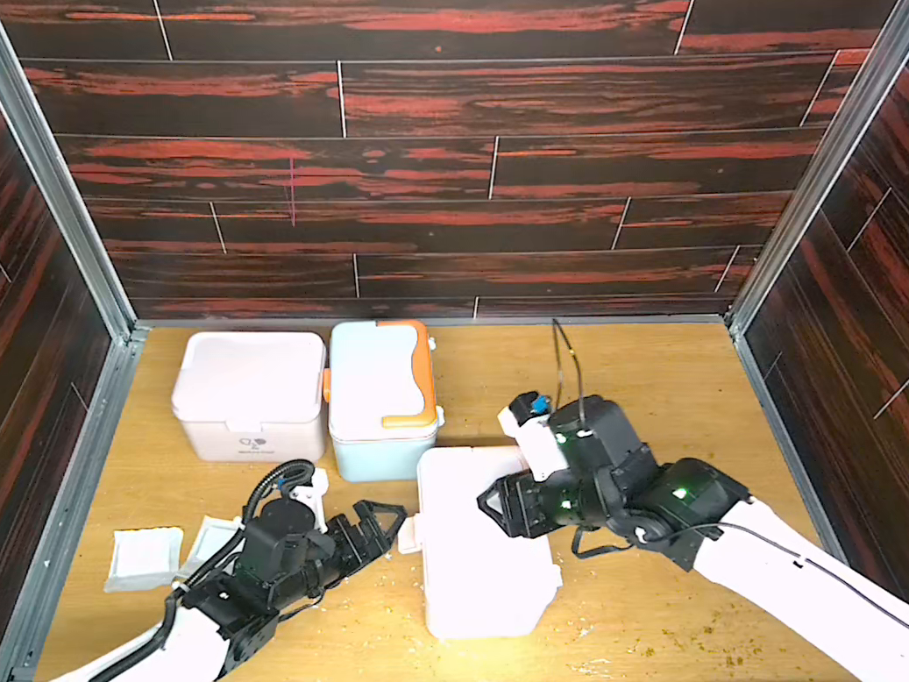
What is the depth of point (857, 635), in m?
0.443
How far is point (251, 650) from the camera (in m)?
0.630
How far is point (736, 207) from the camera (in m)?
1.062
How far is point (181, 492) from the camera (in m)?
1.008
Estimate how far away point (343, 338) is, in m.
1.004
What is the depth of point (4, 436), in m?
0.909
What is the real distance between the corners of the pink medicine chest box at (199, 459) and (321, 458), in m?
0.191
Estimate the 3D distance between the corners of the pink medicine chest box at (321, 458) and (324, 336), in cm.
19.1
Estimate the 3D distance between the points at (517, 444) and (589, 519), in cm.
11.3
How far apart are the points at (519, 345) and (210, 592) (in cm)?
74.2
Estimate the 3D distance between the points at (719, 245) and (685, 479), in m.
0.748
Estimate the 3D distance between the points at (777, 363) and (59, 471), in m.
1.250
